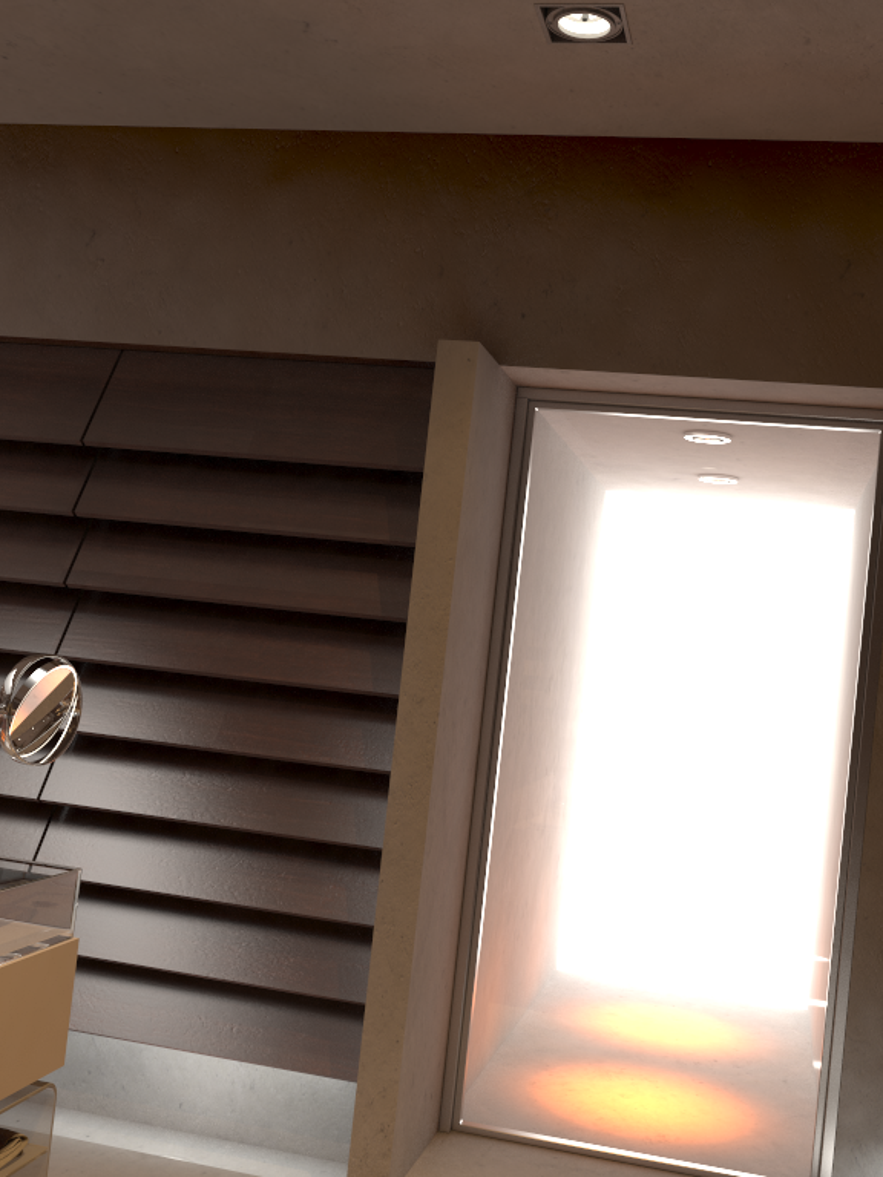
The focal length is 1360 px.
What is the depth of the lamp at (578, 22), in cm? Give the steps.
Endpoints: (544, 25), (625, 24)
Physical span ≈ 15.6 cm
Span in pixels = sqrt((625 - 544)^2 + (25 - 24)^2) = 81 px
Distance = focal length * physical span / span in pixels = 1360 * 15.6 / 81 = 261.9 cm
